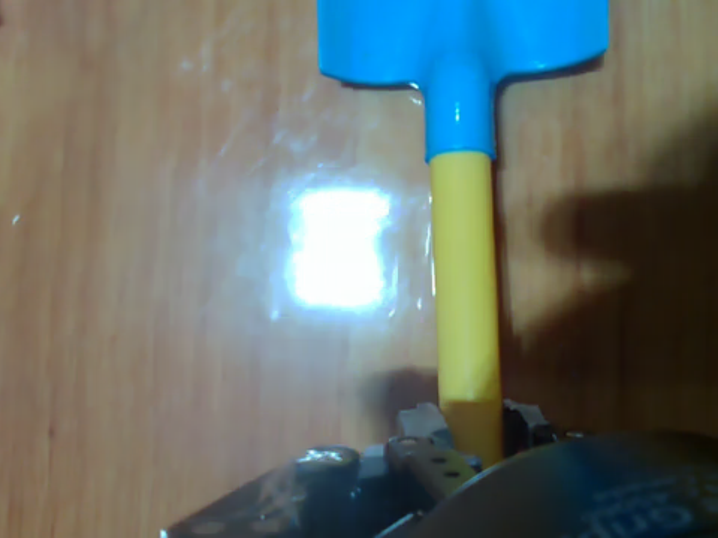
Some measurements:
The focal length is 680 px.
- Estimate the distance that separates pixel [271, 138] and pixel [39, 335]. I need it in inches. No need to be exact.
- Roughly 5 in in a straight line.
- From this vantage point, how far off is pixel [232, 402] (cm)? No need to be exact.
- About 27 cm.
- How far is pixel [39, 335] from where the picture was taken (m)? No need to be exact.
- 0.28 m from the camera.
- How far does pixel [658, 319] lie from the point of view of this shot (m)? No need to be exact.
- That's 0.25 m.
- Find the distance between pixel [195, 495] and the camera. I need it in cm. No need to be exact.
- The depth is 27 cm.
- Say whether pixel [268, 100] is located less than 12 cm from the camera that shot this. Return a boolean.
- False
